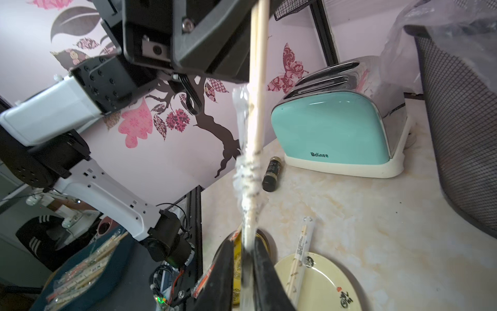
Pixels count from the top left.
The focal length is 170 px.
Query: If I crop the image to keep only what lies right of the gripper, will the teal toaster still be in the crop?
Options: yes | no
Result: yes
Query: Would a small rightward shift of the gripper, as seen by the wrist camera, take it away from or toward the teal toaster?
Options: away from | toward
Result: toward
